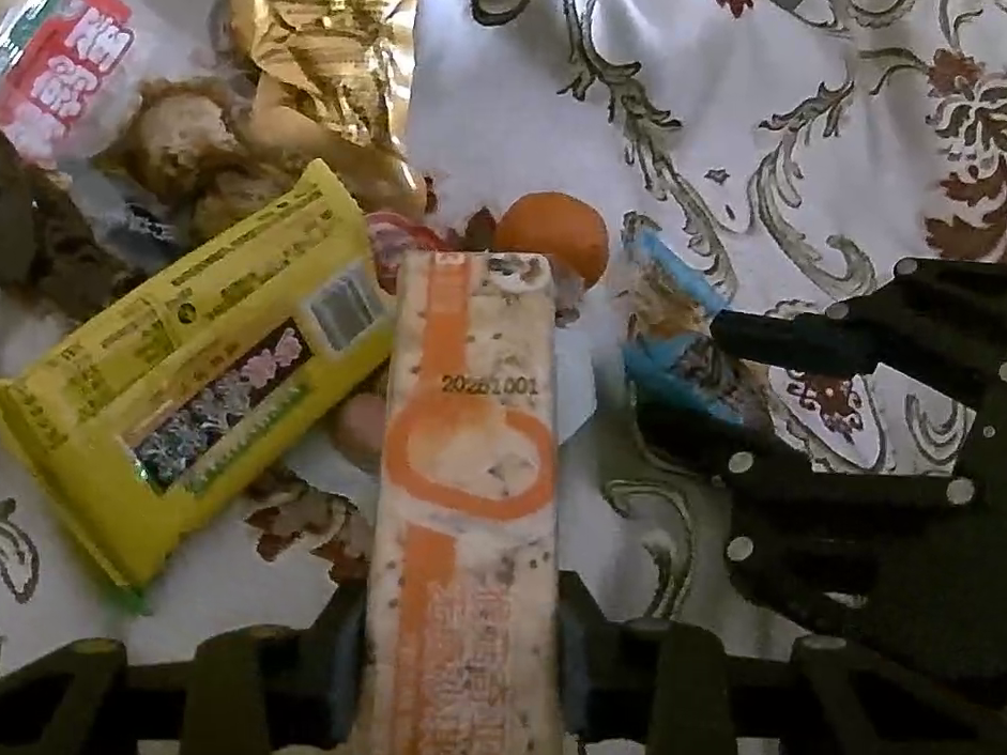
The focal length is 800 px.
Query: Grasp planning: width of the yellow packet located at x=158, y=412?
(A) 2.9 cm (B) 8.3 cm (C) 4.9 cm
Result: C
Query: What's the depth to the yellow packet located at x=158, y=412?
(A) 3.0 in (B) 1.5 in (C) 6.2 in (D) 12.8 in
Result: C
